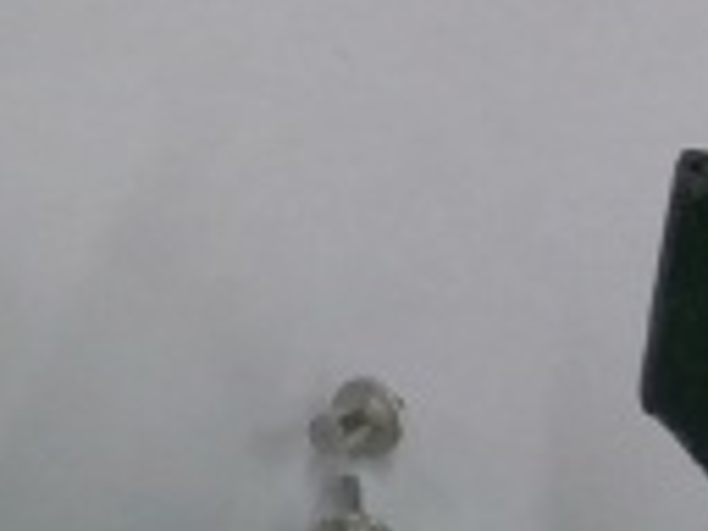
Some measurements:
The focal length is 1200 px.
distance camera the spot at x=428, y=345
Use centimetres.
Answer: 16.6 cm
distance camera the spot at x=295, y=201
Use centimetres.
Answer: 17.1 cm
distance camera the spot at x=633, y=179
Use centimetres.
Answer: 19.8 cm
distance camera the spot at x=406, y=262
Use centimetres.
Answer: 17.2 cm
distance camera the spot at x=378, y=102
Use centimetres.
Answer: 18.8 cm
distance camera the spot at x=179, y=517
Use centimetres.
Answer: 13.9 cm
